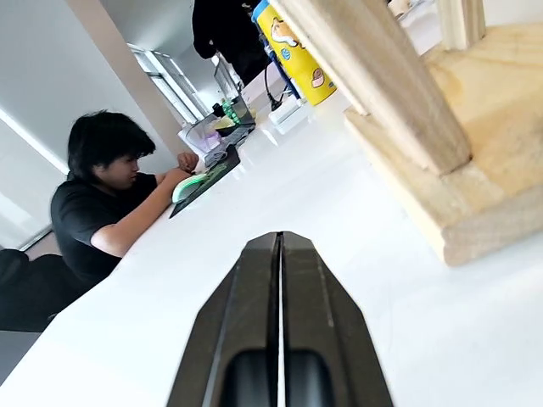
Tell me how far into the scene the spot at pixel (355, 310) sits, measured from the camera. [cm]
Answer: 6.1 cm.
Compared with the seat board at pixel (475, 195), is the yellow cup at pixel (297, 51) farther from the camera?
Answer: yes
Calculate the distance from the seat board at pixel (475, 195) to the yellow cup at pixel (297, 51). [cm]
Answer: Roughly 51.1 cm in a straight line.
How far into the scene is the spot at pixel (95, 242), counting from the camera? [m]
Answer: 0.738 m.
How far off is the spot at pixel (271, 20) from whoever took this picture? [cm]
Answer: It's about 48.3 cm away.
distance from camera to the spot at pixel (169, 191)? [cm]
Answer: The spot at pixel (169, 191) sits about 84.9 cm away.
